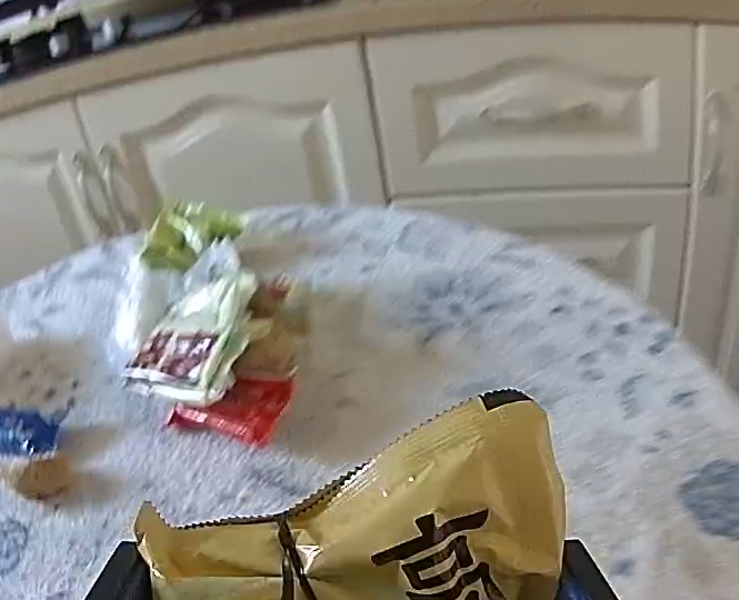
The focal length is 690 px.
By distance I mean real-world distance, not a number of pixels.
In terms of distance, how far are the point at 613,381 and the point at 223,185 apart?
2.337 feet

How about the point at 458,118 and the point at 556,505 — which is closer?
the point at 556,505

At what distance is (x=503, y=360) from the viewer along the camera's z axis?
0.319 meters

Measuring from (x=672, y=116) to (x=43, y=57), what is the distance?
933 mm

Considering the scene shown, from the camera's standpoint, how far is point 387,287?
0.388m

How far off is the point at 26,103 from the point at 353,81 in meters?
0.467

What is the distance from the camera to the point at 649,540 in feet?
0.723

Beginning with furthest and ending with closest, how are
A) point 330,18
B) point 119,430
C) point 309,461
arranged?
point 330,18 → point 119,430 → point 309,461

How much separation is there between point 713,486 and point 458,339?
0.477ft

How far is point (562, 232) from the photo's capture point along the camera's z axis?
885 mm

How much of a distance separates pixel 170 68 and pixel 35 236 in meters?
0.374

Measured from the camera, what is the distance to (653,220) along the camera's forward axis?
33.59 inches

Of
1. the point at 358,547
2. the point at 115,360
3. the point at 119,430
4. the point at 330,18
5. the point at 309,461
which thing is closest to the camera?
the point at 358,547

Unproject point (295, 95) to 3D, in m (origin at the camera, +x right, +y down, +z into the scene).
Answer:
(-0.090, -0.256, 0.826)

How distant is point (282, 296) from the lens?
1.176 ft

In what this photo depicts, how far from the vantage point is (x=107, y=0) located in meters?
0.881

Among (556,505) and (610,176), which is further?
(610,176)

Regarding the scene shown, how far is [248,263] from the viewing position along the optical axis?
0.436 meters

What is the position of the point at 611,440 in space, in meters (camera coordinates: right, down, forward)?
(0.099, 0.056, 0.265)

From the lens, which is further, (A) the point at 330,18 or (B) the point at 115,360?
(A) the point at 330,18

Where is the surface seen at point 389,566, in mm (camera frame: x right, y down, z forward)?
(3, 39, 96)

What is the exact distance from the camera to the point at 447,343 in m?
0.337

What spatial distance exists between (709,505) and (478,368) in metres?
0.126
